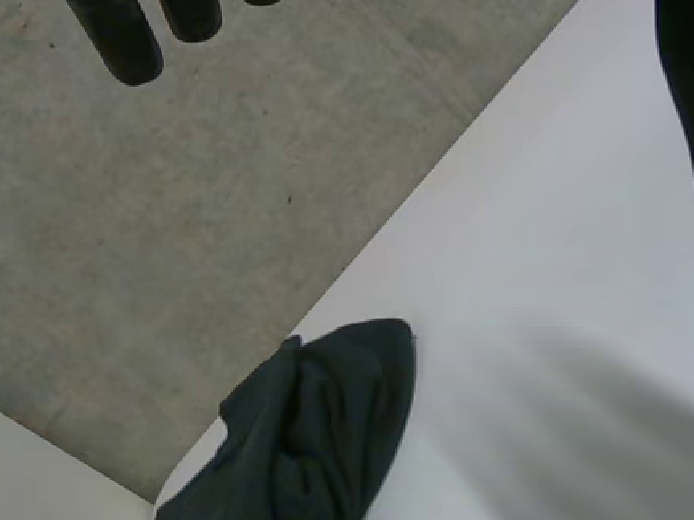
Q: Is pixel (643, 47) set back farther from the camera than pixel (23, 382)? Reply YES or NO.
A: NO
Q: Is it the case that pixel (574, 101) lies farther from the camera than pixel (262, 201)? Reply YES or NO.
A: NO
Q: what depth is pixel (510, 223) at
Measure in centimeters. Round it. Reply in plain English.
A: The camera sees pixel (510, 223) at a depth of 47 centimeters.
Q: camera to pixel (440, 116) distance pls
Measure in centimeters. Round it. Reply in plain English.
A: Pixel (440, 116) appears at a camera distance of 71 centimeters.
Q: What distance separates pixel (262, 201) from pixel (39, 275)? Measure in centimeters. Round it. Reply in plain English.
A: A straight line from pixel (262, 201) to pixel (39, 275) would be 24 centimeters long.
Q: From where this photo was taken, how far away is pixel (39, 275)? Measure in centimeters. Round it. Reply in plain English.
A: The distance between the lens and pixel (39, 275) is 66 centimeters.
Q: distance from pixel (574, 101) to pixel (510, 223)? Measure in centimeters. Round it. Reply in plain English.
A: The distance of pixel (574, 101) from pixel (510, 223) is about 14 centimeters.
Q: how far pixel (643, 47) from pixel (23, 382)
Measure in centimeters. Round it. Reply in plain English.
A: Straight-line distance, pixel (643, 47) to pixel (23, 382): 68 centimeters.
